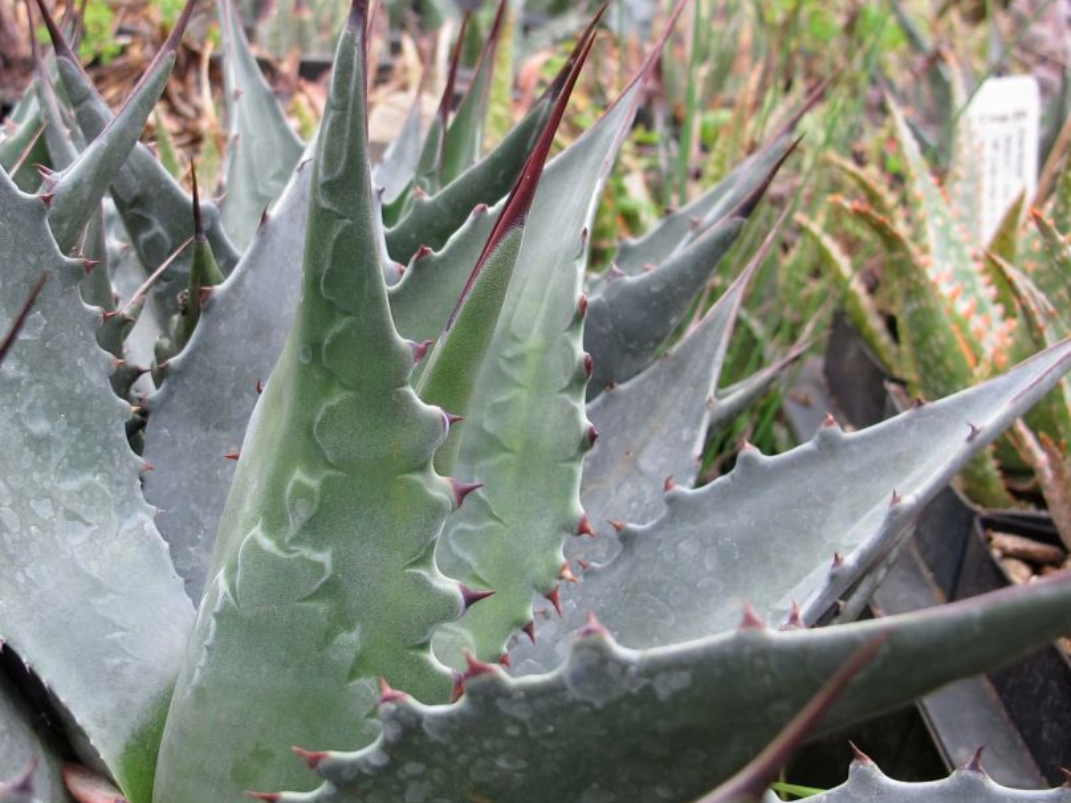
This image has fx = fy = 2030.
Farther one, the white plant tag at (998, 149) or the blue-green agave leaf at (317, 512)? The white plant tag.
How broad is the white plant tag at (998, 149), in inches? Roughly 1.3 in.
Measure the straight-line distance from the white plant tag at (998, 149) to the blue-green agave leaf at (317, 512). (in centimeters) Roughly 51.9 cm.
